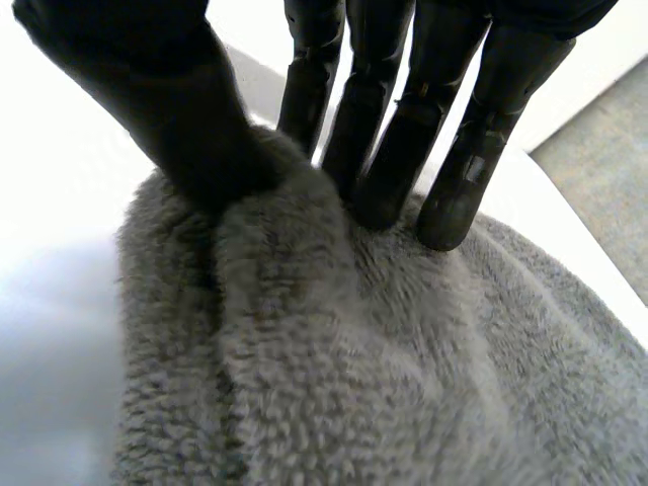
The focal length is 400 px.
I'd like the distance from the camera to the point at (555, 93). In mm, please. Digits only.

700

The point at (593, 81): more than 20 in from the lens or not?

yes

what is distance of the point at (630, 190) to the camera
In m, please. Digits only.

0.636

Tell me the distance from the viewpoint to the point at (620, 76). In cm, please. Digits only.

69.0

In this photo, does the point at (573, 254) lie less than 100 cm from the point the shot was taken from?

yes

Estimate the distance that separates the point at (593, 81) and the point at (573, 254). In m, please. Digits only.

0.341

